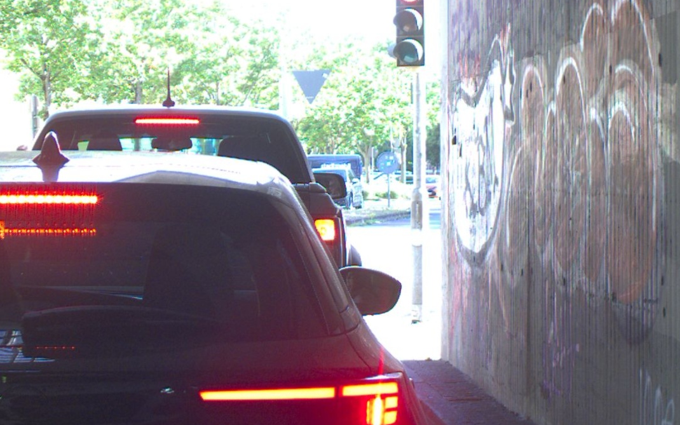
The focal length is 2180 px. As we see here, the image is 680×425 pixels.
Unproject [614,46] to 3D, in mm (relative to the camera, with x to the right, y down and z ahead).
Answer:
(1255, -751, 9993)

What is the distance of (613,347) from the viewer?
10.0 metres

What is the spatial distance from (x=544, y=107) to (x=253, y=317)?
7.61 meters

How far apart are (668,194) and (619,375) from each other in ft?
4.30

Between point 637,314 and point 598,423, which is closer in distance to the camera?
point 637,314

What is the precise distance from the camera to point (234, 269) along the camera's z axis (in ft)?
15.6

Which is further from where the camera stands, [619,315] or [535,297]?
[535,297]

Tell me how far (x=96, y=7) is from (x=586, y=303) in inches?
1977

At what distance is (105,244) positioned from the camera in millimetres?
4658

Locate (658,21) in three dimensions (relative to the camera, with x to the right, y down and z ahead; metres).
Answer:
(1.32, -0.79, 9.09)

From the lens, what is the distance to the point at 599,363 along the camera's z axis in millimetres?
10481

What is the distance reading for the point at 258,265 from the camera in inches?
183

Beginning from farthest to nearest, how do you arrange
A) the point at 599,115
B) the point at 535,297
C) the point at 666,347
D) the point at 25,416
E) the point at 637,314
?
the point at 535,297 > the point at 599,115 > the point at 637,314 > the point at 666,347 > the point at 25,416

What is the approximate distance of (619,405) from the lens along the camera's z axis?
9915 millimetres

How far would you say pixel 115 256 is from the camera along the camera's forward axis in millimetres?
4702

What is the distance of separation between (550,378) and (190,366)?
24.9 feet

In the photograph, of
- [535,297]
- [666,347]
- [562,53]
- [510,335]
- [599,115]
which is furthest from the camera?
[510,335]

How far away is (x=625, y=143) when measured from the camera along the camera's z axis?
9763 mm

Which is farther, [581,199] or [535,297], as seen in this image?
[535,297]

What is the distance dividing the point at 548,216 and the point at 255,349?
749 centimetres

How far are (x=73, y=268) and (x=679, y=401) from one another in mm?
4583

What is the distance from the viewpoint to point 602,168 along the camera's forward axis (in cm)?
1042

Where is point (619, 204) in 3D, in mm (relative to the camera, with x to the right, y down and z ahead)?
(1265, -35, 9922)
